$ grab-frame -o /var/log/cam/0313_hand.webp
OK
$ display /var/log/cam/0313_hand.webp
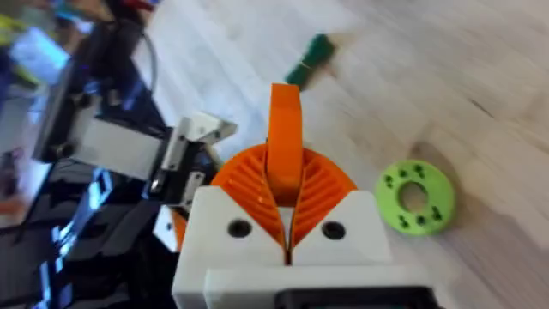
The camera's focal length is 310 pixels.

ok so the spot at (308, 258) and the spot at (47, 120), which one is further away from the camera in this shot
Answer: The spot at (47, 120).
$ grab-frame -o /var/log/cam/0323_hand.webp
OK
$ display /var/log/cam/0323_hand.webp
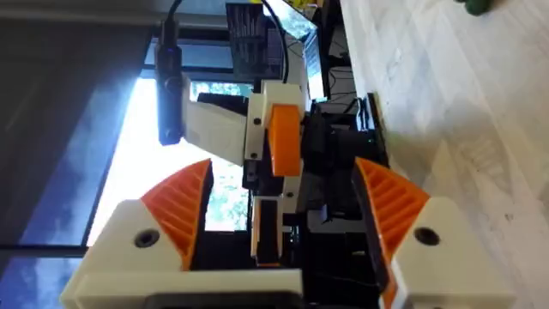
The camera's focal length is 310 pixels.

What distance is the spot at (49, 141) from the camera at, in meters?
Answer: 2.650 m.
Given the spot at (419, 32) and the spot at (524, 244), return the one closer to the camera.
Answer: The spot at (524, 244).
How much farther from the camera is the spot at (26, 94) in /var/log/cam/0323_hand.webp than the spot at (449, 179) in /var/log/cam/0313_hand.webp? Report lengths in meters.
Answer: 2.481 m.
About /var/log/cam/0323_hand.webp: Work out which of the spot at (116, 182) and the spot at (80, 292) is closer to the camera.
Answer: The spot at (80, 292).
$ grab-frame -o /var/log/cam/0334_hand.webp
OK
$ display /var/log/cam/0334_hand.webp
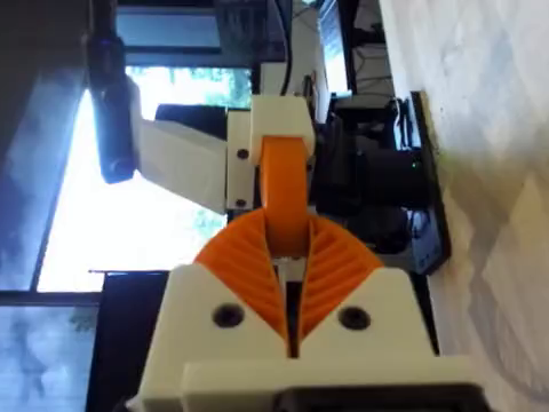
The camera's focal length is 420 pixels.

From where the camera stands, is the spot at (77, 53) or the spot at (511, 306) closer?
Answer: The spot at (511, 306).
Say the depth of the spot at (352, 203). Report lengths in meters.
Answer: 0.420 m.
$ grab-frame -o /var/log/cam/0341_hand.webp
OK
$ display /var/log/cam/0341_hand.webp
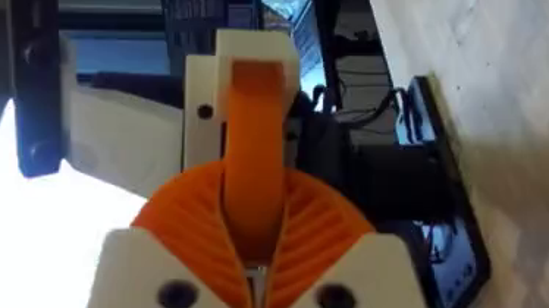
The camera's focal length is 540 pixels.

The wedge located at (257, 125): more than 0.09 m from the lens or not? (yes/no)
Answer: Yes.
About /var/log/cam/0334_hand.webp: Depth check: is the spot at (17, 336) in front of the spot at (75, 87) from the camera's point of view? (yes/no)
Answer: Yes.
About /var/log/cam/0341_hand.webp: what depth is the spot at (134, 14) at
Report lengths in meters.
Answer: 3.494 m.
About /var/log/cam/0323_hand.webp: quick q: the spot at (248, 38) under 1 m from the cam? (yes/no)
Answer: No.
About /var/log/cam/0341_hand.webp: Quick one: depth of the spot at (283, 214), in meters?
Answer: 0.143 m.
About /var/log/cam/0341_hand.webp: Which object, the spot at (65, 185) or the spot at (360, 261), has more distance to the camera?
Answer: The spot at (65, 185).
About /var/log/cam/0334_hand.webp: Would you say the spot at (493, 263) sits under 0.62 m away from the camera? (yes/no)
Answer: Yes.
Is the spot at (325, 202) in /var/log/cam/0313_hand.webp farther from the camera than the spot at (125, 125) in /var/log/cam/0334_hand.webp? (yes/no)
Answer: No.
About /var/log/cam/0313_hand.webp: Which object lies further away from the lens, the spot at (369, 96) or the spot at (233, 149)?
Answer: The spot at (233, 149).
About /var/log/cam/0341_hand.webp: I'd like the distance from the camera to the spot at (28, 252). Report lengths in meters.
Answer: 2.467 m.
